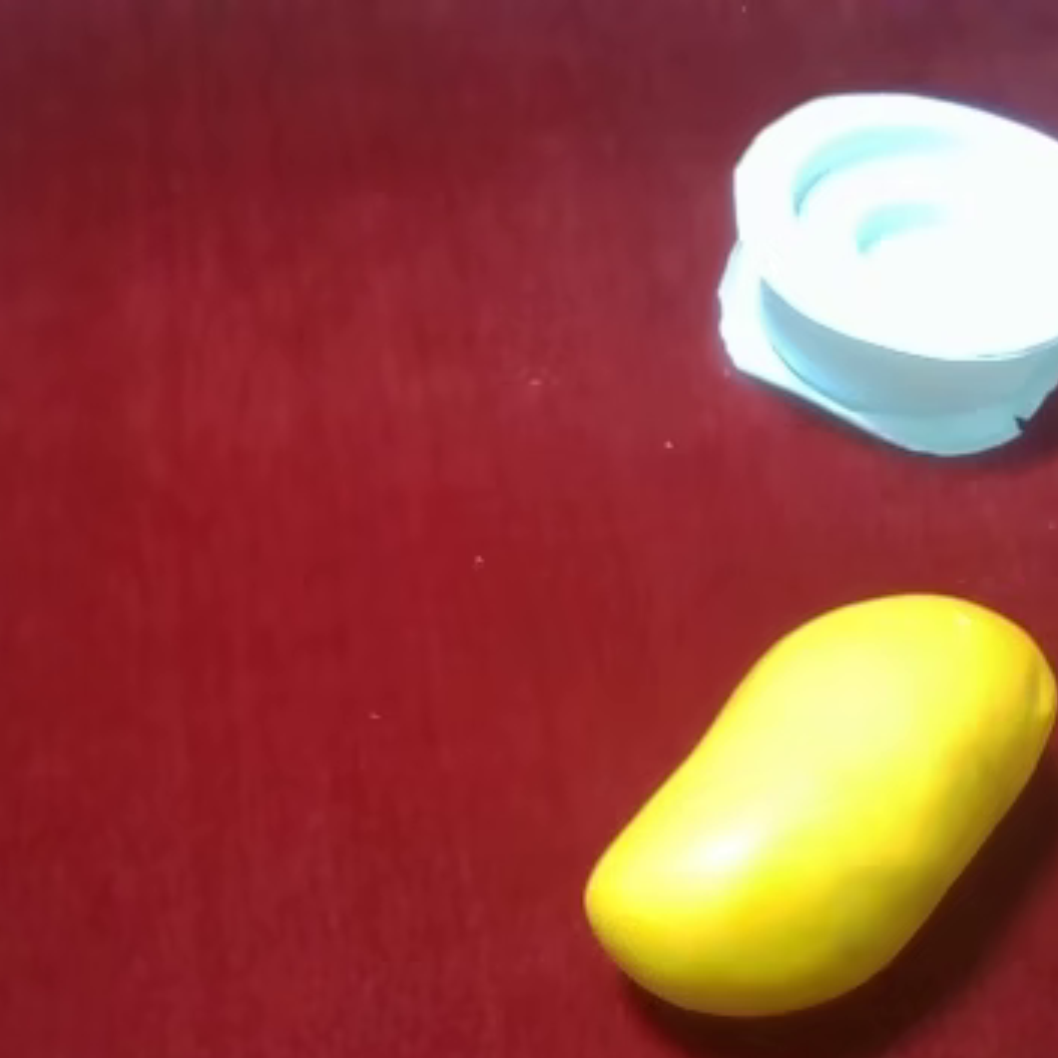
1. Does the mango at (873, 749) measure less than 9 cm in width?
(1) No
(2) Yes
2
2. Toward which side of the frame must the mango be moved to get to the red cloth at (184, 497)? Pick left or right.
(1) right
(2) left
2
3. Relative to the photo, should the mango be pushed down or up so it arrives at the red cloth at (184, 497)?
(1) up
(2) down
1
